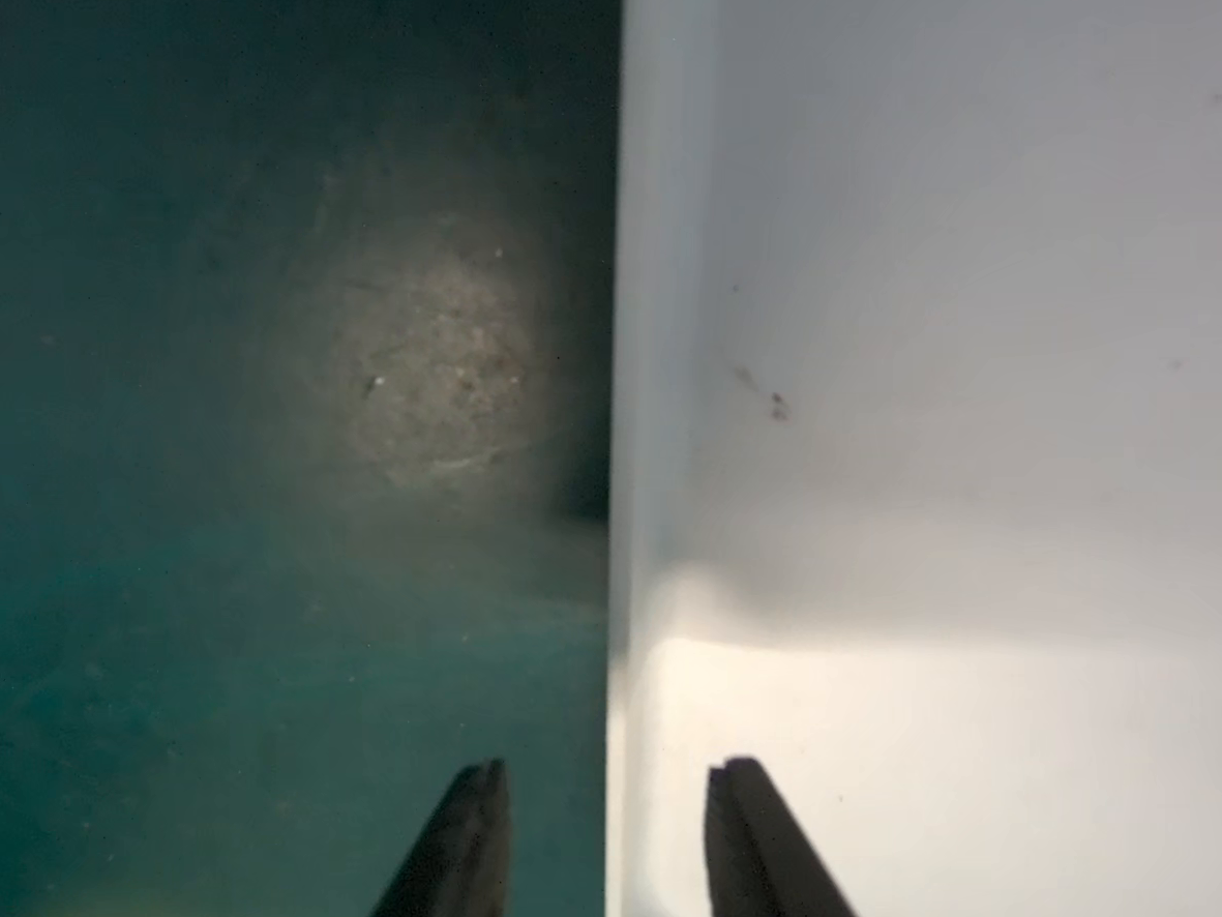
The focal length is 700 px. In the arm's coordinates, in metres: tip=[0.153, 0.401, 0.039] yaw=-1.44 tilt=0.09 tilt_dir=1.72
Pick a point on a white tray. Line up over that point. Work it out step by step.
White tray: at (1101, 357)
Where the gripper would land: (605, 697)
Offset right in the image ≈ 0.061 m
Offset up in the image ≈ 0.058 m
Image right, in the arm's axes = (cos(yaw), sin(yaw)) = (cos(-1.44), sin(-1.44)) = (0.130, -0.991)
Image up, in the arm's axes = (-sin(yaw), cos(yaw)) = (0.991, 0.130)
Move = offset right × image right + offset up × image up = 0.061 × (0.130, -0.991) + 0.058 × (0.991, 0.130) = (0.065, -0.053) m
Target = tip + move = (0.153, 0.401) + (0.065, -0.053) = (0.218, 0.348) m
Distance to move = √(0.065² + (-0.053)²) = 0.084 m
Lined up before moving (within 0.02 m)? 0.084 ≥ 0.02, so no
